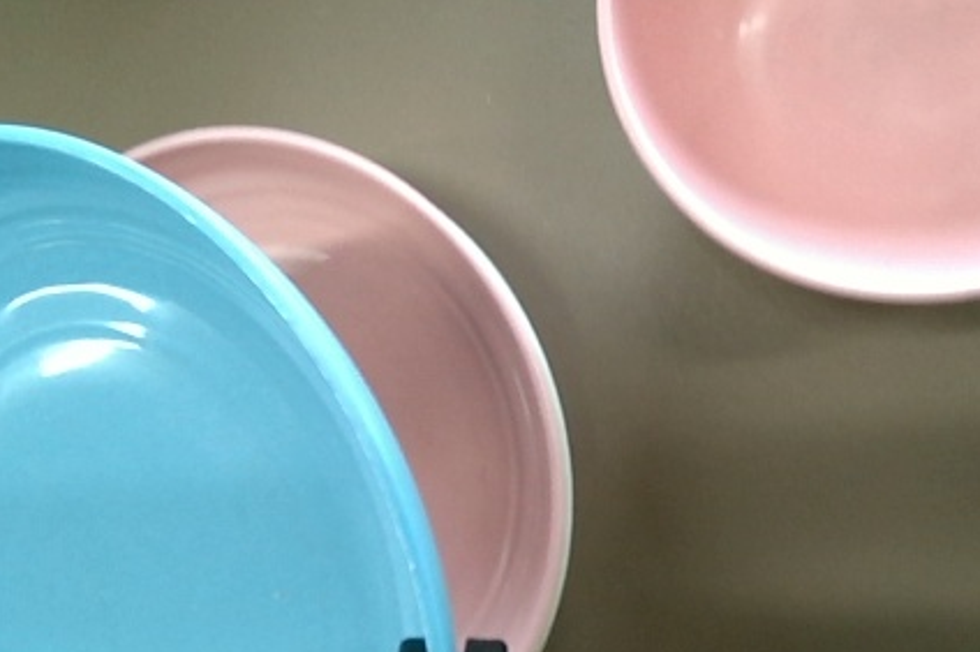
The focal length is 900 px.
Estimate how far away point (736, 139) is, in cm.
23.1
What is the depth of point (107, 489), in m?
0.192
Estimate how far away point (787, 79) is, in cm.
23.4
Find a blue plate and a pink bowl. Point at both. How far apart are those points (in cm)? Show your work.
Blue plate: pixel (102, 530), depth ≈ 19.4 cm
Pink bowl: pixel (426, 315), depth ≈ 26.1 cm
Offset across the image ≈ 8.2 cm
Depth offset = 26.1 - 19.4 = 6.7 cm
Straight-line distance = √(offset across the image² + depth offset²) = √(8.2² + 6.7²) = 10.6 cm
